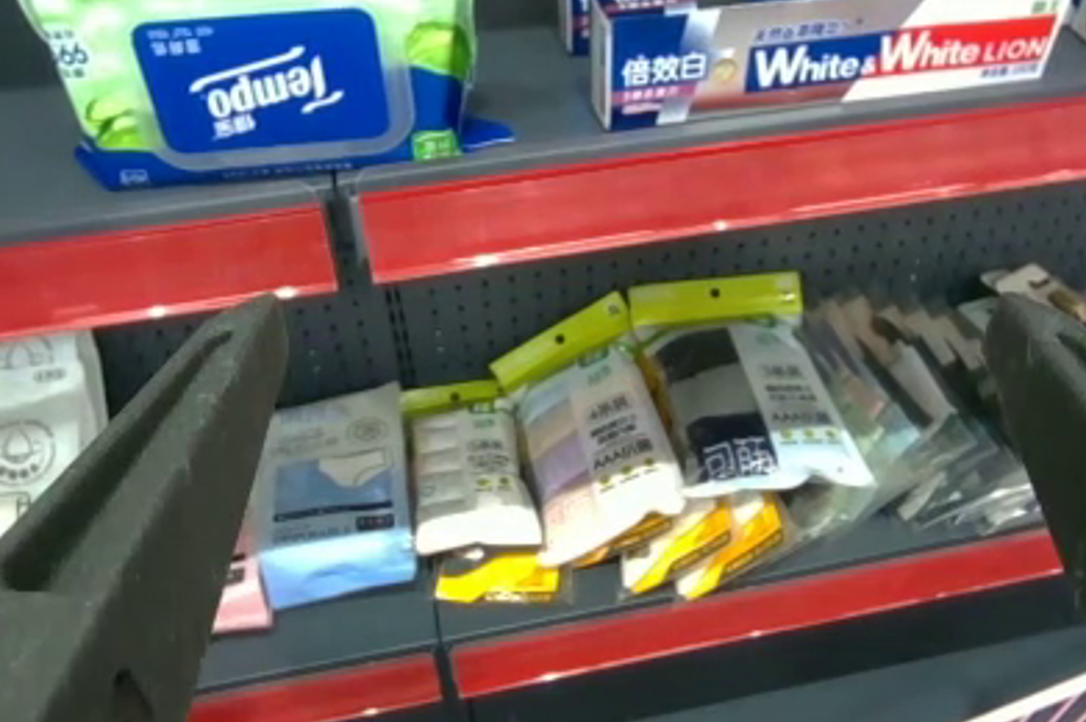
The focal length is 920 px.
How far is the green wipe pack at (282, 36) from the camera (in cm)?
36.6
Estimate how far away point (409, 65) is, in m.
0.386
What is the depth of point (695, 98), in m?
0.429
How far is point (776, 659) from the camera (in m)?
0.995
